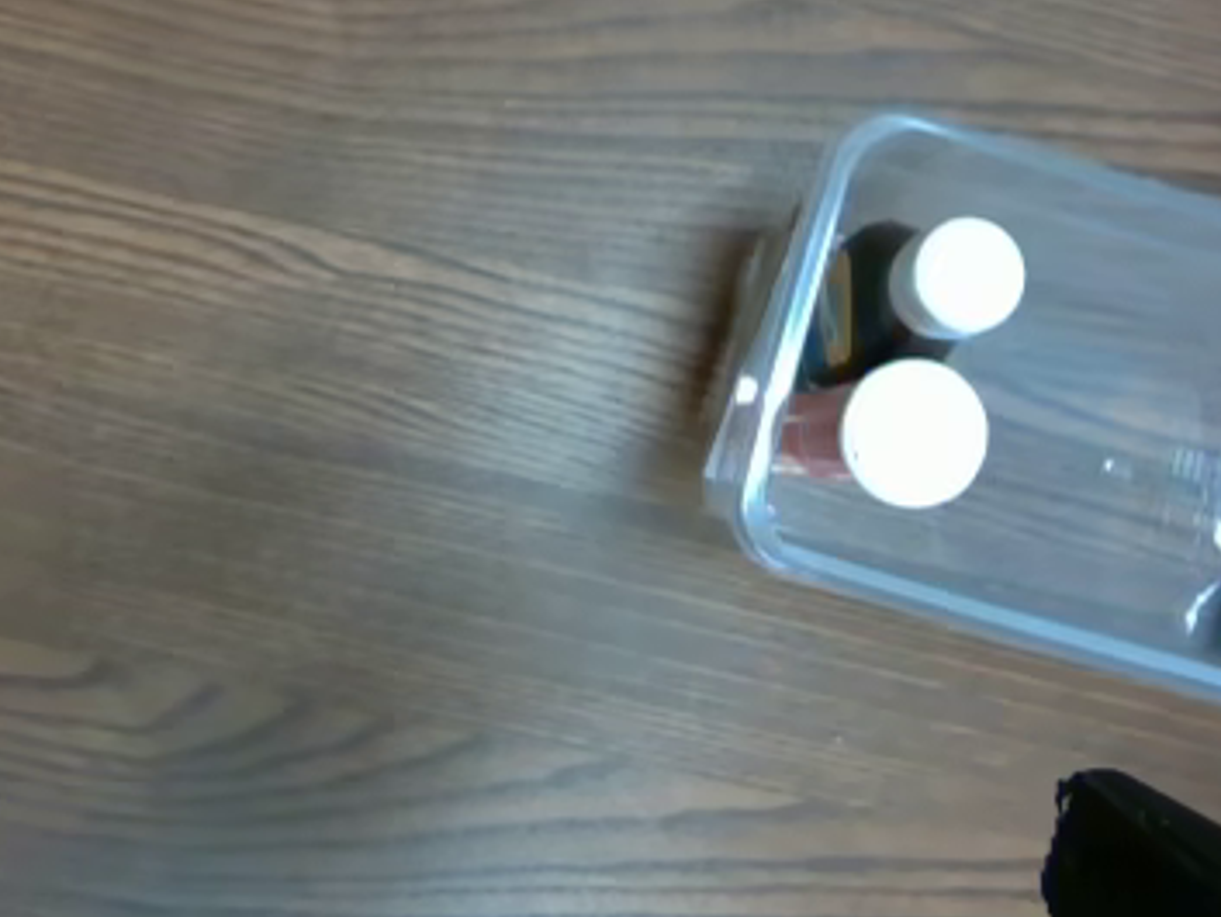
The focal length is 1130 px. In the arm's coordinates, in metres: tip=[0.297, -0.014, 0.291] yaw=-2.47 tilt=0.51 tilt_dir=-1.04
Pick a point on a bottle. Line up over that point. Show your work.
Bottle: at (925, 288)
Going straight down, the gripper lands at: (440, 547)
Error right in the image ≈ 0.121 m
Error up in the image ≈ 0.075 m
Image right, in the arm's axes = (cos(yaw), sin(yaw)) = (cos(-2.47), sin(-2.47)) = (-0.783, -0.622)
Image up, in the arm's axes = (-sin(yaw), cos(yaw)) = (0.622, -0.783)
Move = error right * image right + error up * image up = 0.121 * (-0.783, -0.622) + 0.075 * (0.622, -0.783) = (-0.048, -0.134) m
Goal = tip + move = (0.297, -0.014) + (-0.048, -0.134) = (0.249, -0.148) m
Length of the move = sqrt((-0.048)^2 + (-0.134)^2) = 0.142 m
Already lined up (within 0.02 m)? 0.142 >= 0.02, so no
